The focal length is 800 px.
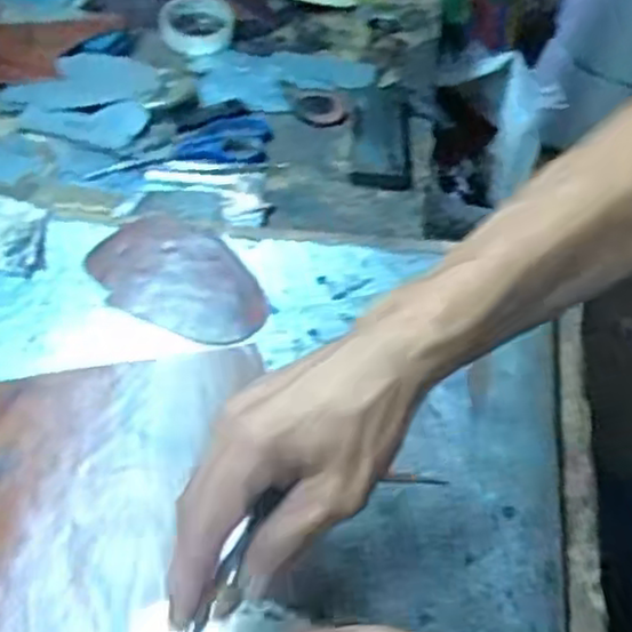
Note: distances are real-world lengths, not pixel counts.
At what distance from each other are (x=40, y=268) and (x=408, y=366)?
0.357 meters

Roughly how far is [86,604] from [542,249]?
0.295m

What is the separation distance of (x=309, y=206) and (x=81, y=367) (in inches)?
9.89

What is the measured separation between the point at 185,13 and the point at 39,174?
32.5cm

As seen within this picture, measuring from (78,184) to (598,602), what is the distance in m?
0.536

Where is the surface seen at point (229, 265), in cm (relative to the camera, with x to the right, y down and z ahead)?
(-6.5, -3.8, 59.3)

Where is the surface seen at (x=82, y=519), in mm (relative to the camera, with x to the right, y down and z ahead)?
(-133, 115, 465)

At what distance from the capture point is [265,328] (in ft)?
1.825

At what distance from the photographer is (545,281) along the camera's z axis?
1.216 ft

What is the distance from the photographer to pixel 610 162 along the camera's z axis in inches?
14.95

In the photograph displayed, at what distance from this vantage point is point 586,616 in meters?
0.426

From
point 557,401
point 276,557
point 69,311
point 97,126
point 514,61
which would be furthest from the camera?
point 514,61

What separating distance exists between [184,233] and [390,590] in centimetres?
31.8

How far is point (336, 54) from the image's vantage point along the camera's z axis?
0.931 metres

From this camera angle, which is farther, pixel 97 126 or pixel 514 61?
pixel 514 61

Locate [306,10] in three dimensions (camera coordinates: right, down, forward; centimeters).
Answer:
(-1.2, -39.1, 99.1)

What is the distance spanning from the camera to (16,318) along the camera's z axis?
1.872ft

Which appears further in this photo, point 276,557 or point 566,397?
point 566,397

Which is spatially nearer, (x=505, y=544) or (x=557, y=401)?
(x=505, y=544)

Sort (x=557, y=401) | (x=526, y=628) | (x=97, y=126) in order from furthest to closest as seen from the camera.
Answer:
(x=97, y=126)
(x=557, y=401)
(x=526, y=628)

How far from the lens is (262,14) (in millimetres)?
973

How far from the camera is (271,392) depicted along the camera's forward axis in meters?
0.359

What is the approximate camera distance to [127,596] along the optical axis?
16.99 inches
